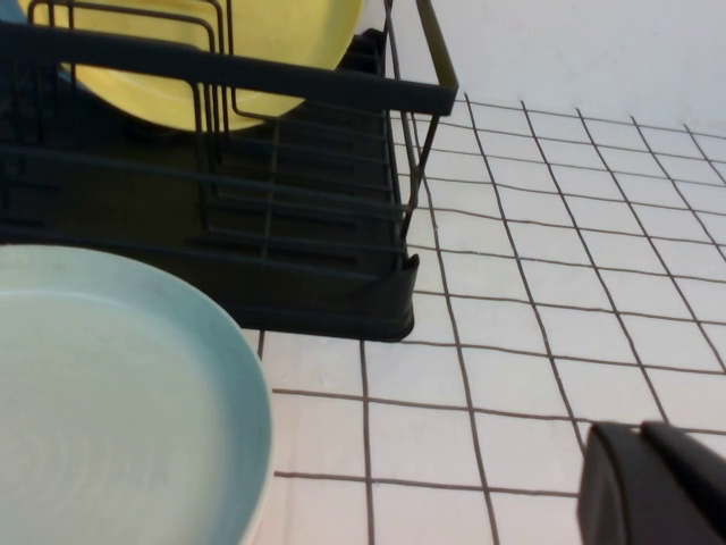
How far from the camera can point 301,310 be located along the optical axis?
0.329 meters

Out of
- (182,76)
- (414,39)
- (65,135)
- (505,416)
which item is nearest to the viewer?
(182,76)

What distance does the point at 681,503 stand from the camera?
0.282ft

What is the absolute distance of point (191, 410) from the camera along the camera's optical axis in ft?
0.916

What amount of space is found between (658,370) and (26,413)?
304 mm

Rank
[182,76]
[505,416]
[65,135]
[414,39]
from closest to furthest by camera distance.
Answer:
[182,76] < [505,416] < [65,135] < [414,39]

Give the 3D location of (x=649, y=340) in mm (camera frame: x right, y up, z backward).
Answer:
(164, -33, -383)

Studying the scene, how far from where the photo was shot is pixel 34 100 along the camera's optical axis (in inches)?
15.99

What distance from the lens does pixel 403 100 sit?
0.851 ft

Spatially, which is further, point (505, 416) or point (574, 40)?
point (574, 40)

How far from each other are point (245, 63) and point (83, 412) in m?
0.149

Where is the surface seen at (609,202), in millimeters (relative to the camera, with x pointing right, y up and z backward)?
(180, 55, -487)

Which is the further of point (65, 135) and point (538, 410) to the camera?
point (65, 135)

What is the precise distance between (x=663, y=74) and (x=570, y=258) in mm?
249

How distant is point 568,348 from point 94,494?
24.1cm

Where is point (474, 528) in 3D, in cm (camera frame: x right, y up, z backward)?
(4.8, -9.9, -27.4)

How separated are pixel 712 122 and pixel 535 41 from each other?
190 mm

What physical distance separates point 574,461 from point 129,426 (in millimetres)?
192

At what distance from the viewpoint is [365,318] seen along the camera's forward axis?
1.090 ft

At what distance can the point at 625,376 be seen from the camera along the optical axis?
14.09 inches

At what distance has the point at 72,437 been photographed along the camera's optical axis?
26.3 cm

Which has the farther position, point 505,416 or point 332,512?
point 505,416

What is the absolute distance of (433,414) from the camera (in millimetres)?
312
